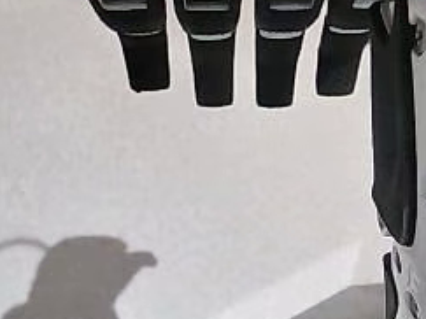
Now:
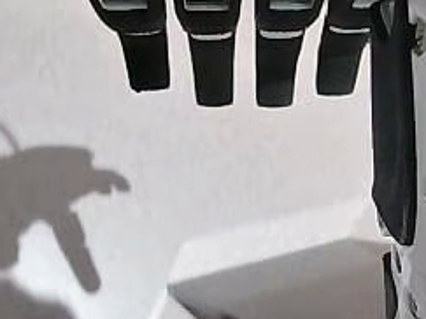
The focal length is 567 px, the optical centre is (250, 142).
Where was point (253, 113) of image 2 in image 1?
[226, 187]
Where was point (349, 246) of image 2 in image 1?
[352, 293]
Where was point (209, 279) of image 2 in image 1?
out of view
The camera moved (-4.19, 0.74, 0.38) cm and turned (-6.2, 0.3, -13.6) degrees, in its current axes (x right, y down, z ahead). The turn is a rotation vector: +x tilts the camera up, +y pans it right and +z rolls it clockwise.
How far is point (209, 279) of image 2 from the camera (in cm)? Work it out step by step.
Match in image 1: out of view, so can't triangulate
Depth ≈ 66.3 cm
